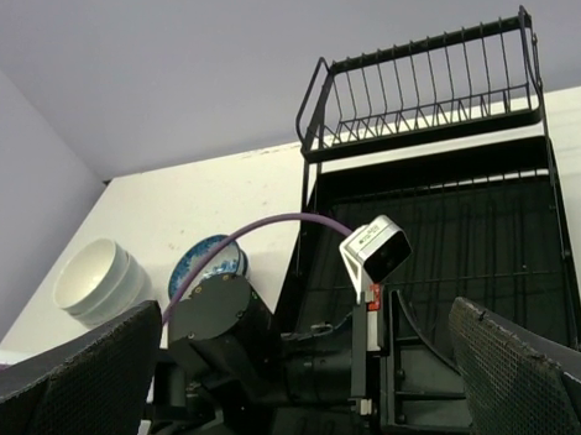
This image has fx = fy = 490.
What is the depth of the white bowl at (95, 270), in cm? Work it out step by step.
Actual size: about 11.9 cm
Opposite edges: (60, 306), (119, 247)
Size in pixels = sqrt((119 - 60)^2 + (306 - 247)^2) = 83 px
Depth = focal length * actual size / size in pixels = 490 * 11.9 / 83 = 70.3 cm
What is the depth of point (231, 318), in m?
0.331
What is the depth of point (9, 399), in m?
0.075
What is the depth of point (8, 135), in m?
0.960
